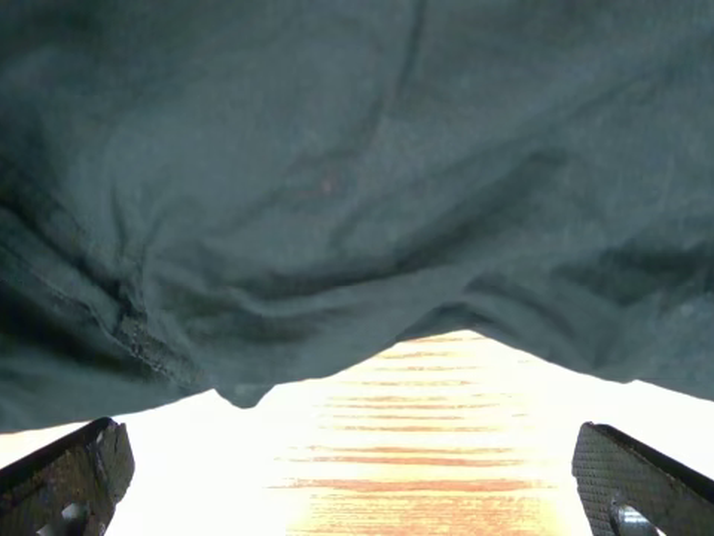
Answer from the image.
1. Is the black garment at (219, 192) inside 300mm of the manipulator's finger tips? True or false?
True.
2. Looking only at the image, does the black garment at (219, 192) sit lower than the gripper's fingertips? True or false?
False.
